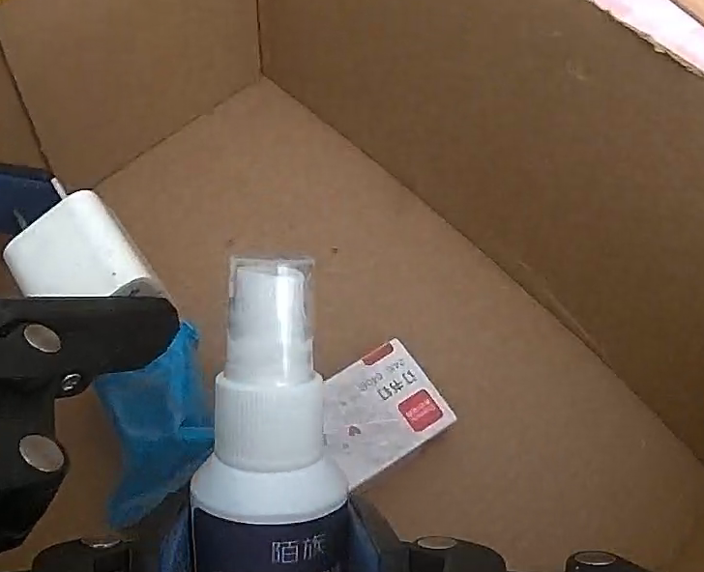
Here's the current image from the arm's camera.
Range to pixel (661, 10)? about 13.0 inches
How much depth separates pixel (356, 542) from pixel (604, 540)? about 3.2 inches
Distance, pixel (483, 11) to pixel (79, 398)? about 6.4 inches
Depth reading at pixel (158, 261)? about 9.3 inches
